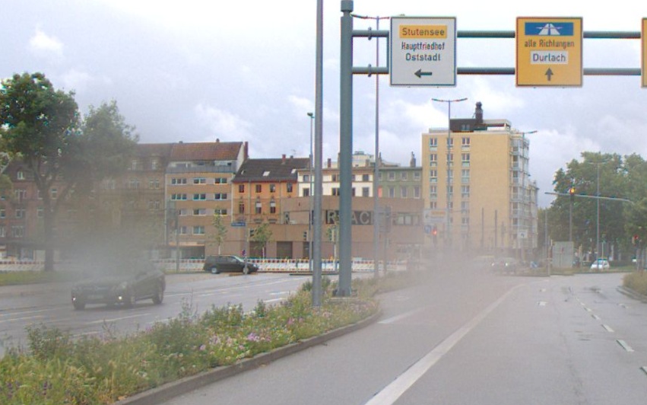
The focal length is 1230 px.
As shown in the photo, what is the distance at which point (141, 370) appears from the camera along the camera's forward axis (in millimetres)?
12019

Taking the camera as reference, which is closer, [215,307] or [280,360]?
[280,360]

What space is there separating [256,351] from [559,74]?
58.1 feet

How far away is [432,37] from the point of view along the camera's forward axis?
105ft

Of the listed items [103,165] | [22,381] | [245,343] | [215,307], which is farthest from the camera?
[103,165]

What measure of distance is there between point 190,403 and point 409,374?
3.90 m

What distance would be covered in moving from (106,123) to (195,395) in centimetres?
6177

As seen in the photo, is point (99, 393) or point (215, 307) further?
point (215, 307)

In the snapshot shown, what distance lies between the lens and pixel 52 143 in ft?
231

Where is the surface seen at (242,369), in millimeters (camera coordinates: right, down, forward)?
(-958, 1880, 14643)

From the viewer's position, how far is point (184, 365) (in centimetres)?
1309

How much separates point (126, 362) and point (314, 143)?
15.8 meters

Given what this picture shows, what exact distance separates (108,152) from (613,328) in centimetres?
5065

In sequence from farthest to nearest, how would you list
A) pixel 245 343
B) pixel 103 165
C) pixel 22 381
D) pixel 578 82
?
pixel 103 165, pixel 578 82, pixel 245 343, pixel 22 381

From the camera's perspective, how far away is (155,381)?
39.3 feet

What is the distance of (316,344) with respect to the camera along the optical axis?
64.0 feet

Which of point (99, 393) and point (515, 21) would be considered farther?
point (515, 21)

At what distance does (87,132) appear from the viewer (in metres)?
72.6

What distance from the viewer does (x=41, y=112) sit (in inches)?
2814

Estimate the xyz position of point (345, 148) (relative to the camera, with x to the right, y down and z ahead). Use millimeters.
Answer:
(578, -1344, 32069)

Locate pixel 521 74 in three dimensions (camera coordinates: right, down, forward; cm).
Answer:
(514, -318, 3165)

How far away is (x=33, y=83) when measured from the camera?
232 feet

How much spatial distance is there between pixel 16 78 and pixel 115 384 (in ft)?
204
